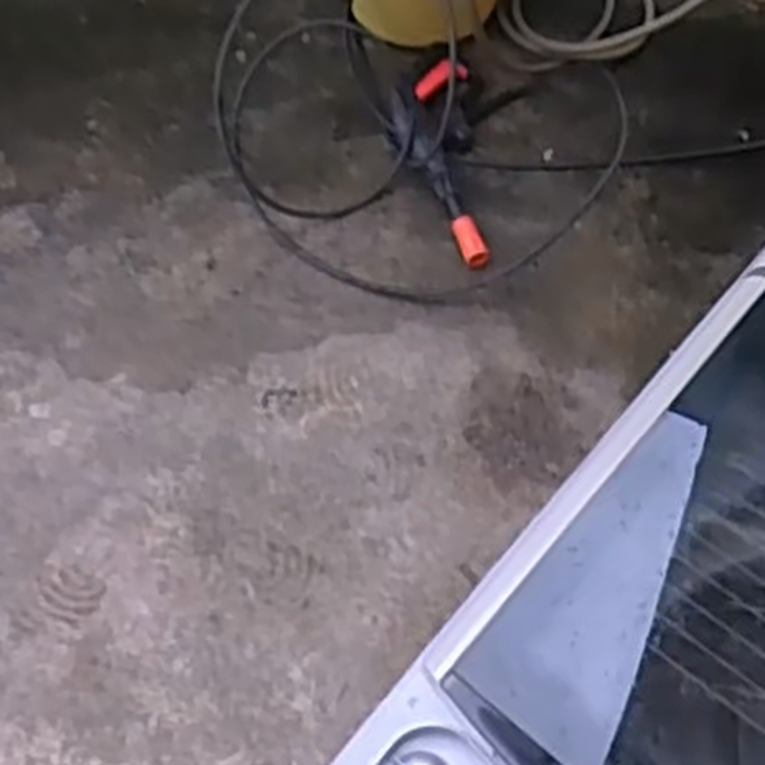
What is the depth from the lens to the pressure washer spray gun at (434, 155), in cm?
168.9
